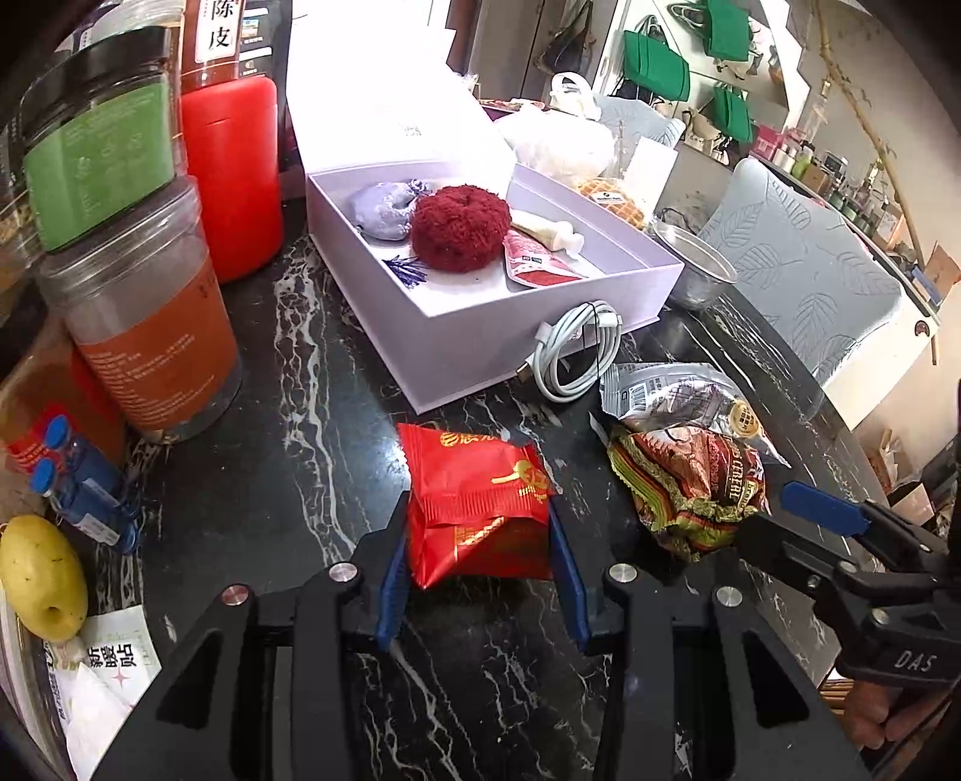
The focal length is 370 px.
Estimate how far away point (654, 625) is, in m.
0.058
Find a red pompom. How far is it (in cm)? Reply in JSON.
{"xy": [458, 226], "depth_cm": 22.5}
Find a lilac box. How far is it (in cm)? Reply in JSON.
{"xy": [448, 337], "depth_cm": 15.5}
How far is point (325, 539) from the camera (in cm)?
13.5
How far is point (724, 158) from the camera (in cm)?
169.1
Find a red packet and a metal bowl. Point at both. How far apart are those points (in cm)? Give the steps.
Red packet: pixel (478, 492), depth ≈ 9.7 cm
Metal bowl: pixel (706, 275), depth ≈ 26.0 cm
Difference across the image ≈ 23.8 cm
Depth difference = 26.0 − 9.7 = 16.3 cm
Straight-line distance = √(difference across the image² + depth difference²) = √(23.8² + 16.3²) = 28.8 cm
